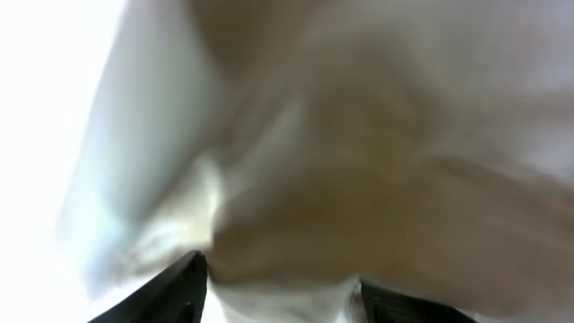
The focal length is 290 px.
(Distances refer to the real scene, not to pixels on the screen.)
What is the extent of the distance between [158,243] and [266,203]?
0.053 meters

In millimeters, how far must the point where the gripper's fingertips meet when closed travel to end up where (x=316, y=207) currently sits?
22

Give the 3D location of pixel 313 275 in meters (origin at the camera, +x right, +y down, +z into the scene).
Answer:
(0.010, 0.041, 0.103)

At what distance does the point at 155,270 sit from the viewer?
0.410ft

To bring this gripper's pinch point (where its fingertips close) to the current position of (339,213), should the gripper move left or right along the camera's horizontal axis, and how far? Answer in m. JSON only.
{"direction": "right", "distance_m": 0.018}

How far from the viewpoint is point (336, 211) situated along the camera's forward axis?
96mm

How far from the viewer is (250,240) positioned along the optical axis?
0.105 m

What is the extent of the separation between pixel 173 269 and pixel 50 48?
0.082 metres

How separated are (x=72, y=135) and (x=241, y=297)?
3.46 inches

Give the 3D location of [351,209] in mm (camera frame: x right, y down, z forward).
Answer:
(22, 16, 95)

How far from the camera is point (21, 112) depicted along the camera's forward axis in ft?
0.352

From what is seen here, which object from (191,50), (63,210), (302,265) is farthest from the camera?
(63,210)

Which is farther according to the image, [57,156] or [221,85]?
[57,156]

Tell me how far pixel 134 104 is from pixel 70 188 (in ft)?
0.178

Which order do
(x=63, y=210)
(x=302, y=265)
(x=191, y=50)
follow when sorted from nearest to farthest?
(x=191, y=50), (x=302, y=265), (x=63, y=210)

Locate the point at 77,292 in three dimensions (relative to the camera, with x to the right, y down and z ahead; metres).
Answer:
(-0.106, 0.068, 0.147)

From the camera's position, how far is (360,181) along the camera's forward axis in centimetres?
9.2

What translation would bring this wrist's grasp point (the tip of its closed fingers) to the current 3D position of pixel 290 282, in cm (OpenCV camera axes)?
(0.2, 1.0, 1.1)

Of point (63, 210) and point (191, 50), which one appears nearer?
point (191, 50)

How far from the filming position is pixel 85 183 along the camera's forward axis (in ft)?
0.374

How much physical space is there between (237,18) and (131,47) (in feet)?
0.111

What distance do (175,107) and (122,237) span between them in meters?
0.067

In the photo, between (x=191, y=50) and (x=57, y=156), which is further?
(x=57, y=156)

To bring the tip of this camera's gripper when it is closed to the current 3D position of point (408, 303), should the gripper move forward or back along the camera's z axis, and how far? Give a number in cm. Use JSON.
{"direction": "back", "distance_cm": 3.2}

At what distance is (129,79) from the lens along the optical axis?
0.090 m

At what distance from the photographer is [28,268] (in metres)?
0.149

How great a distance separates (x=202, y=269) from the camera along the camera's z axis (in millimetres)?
91
